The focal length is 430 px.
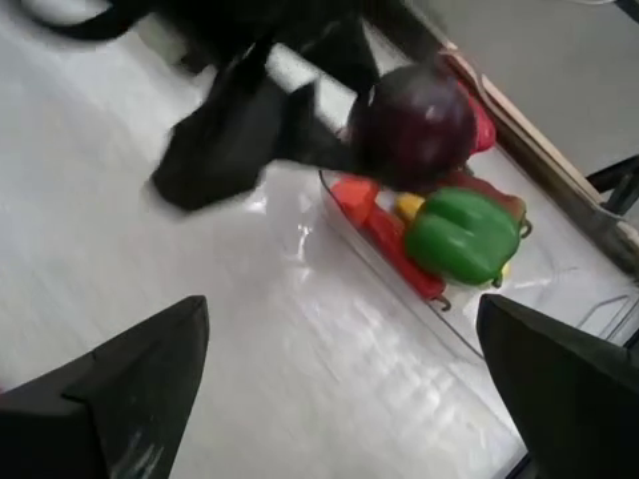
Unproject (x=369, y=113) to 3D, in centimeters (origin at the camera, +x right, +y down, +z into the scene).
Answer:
(2.6, -6.5, 22.5)

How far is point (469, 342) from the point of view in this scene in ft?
1.382

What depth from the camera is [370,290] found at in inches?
16.59

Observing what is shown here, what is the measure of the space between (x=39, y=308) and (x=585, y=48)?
183.0 centimetres

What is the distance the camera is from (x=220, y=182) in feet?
0.482

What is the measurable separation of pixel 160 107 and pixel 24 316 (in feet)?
0.775

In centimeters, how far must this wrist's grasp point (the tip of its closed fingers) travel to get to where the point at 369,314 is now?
31.5

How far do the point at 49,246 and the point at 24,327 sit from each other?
3.01 inches

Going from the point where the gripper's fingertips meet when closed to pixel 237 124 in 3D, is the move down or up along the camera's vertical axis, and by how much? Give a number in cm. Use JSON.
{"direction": "up", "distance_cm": 6.0}

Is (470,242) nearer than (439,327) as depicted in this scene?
Yes

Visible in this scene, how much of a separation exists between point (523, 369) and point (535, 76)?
1690 mm

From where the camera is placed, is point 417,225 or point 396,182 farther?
point 417,225

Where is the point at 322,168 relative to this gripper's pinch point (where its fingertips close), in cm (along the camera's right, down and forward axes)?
(-0.5, -5.6, 11.5)

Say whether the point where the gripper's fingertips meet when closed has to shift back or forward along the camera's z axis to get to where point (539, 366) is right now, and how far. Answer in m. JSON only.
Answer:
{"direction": "back", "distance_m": 0.026}

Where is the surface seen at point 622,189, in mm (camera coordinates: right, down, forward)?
(297, -49, 431)

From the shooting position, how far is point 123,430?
66 millimetres

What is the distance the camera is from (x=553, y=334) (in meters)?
0.082

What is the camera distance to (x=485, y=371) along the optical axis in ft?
1.377

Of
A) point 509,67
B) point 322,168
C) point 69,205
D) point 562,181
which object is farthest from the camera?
point 509,67

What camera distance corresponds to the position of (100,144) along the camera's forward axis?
1.362 feet

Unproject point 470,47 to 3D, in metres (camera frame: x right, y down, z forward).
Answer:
(0.520, -0.664, 1.501)

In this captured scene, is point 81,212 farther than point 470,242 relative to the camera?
Yes

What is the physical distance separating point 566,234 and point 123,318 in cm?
44.7

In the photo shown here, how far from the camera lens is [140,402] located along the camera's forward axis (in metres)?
0.071

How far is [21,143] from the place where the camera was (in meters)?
0.406

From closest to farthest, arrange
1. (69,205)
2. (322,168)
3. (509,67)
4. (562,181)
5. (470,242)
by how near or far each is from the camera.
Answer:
(322,168)
(470,242)
(69,205)
(562,181)
(509,67)

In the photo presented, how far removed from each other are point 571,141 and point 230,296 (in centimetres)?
147.2
